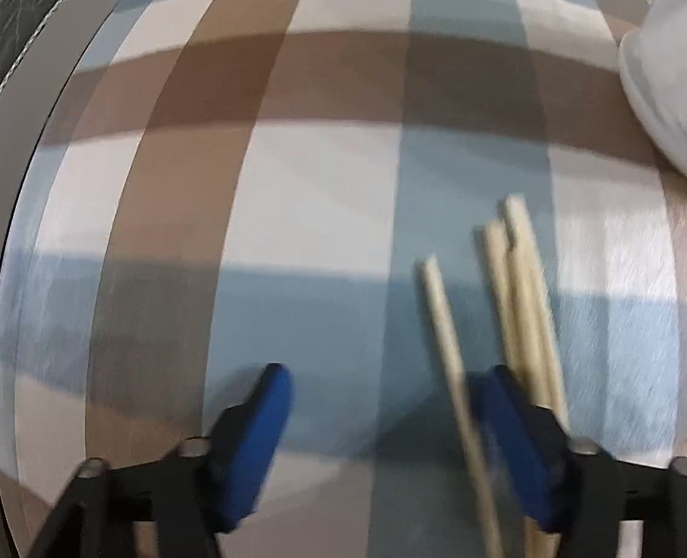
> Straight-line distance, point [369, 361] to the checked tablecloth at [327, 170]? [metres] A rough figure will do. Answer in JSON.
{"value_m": 0.08}
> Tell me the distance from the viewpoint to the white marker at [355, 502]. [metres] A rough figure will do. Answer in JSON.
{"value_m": null}
